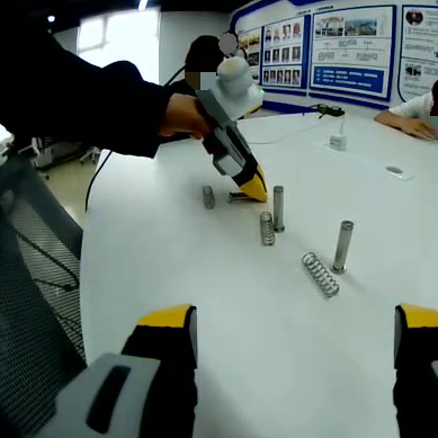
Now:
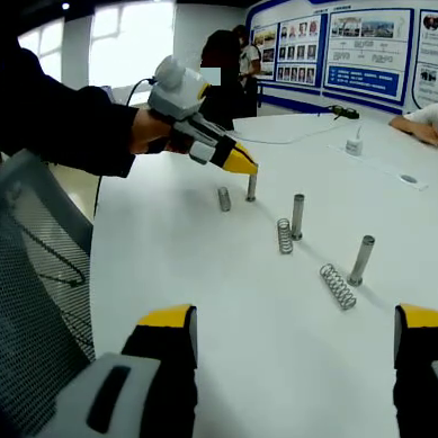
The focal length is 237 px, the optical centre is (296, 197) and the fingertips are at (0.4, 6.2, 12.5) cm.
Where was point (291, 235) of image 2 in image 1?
[273, 228]
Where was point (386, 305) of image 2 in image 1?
[369, 291]
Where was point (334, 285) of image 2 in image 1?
[317, 273]
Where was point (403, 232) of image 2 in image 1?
[388, 220]
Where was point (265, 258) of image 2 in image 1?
[249, 251]
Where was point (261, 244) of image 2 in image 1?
[245, 238]
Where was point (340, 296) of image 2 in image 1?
[323, 284]
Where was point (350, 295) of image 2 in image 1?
[333, 282]
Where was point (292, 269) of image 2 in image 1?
[274, 260]
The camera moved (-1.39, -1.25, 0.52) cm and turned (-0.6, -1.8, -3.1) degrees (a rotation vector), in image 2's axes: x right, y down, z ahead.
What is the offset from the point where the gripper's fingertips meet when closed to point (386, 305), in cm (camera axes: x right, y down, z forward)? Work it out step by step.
Same point in image 1: (369, 291)
Lens distortion: too large to triangulate
Estimated depth ≈ 20.4 cm
Right of the camera ≈ 8.8 cm
Down from the camera ≈ 10.7 cm
From the fingertips = (right, down, depth) - fingertips = (8.8, 10.7, 20.4) - (0.4, 6.2, 12.5) = (8.4, 4.5, 7.9) cm
Between the fingers? no
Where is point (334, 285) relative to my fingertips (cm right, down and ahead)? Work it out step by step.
Same point in image 1: (317, 273)
Lens distortion: too large to triangulate
Estimated depth ≈ 21.9 cm
Right of the camera ≈ 3.7 cm
Down from the camera ≈ 8.7 cm
From the fingertips = (right, down, depth) - fingertips = (3.7, 8.7, 21.9) - (0.4, 6.2, 12.5) = (3.3, 2.5, 9.4) cm
Between the fingers? no
